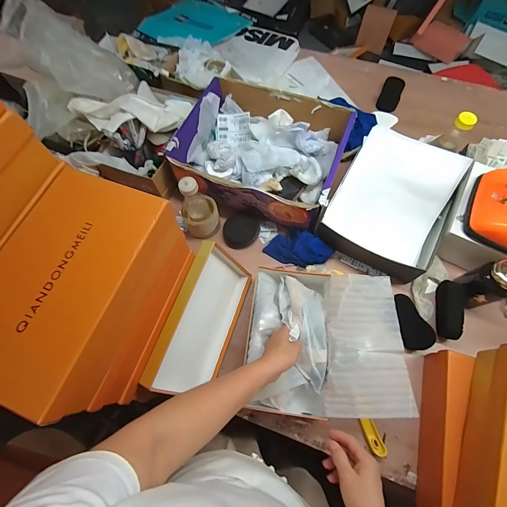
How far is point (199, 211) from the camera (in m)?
0.647
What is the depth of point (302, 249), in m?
0.682
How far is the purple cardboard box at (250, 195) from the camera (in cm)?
76.7
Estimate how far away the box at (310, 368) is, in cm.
61.7
